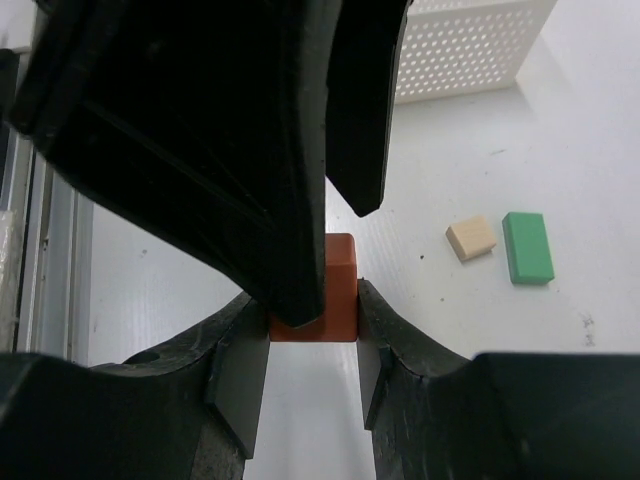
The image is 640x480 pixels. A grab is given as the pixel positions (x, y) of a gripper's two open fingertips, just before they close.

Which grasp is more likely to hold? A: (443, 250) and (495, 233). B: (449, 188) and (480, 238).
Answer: A

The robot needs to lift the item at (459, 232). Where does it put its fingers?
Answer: [[454, 214], [485, 268]]

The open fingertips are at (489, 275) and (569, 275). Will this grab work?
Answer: Yes

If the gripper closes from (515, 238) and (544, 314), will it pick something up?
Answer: No

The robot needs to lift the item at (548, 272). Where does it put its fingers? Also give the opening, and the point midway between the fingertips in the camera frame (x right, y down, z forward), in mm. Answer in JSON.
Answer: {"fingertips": [[526, 208], [531, 297]], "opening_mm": 82, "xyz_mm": [168, 12, 329]}

